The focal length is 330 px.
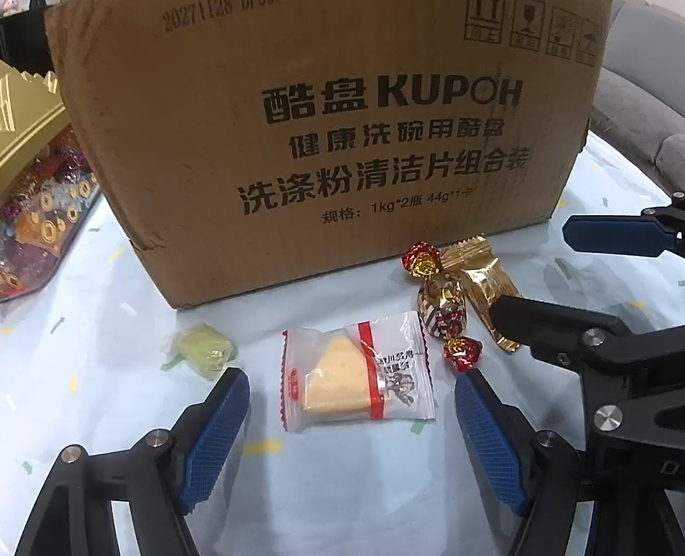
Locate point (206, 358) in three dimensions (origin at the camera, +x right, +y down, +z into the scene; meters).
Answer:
(-0.058, 0.034, 0.129)

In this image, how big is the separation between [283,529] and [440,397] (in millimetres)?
77

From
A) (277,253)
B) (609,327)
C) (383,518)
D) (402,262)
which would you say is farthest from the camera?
(402,262)

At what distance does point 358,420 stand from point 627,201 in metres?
0.280

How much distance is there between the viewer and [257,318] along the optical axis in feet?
0.486

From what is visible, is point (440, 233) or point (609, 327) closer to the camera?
point (609, 327)

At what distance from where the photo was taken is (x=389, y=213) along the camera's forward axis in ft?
0.467

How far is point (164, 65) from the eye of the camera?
7.2cm

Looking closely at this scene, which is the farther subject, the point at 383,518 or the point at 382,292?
the point at 382,292

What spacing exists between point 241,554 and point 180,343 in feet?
0.303

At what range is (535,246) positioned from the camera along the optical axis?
0.167 metres

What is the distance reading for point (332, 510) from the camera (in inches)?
3.66

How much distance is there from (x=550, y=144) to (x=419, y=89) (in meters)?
0.082

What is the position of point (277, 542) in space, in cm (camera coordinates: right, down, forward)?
(-2.3, 9.1, 8.5)

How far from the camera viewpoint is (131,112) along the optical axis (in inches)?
3.10

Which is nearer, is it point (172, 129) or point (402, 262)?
point (172, 129)

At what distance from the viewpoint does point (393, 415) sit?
113 mm

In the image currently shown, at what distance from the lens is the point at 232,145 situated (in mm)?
100

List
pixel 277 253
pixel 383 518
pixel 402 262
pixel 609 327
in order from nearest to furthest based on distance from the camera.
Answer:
pixel 609 327
pixel 383 518
pixel 277 253
pixel 402 262

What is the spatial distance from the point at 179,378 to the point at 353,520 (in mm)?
93

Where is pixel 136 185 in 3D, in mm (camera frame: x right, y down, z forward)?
(-73, -33, 98)

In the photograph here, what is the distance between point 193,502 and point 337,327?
0.308 ft

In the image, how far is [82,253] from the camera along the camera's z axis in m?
0.197
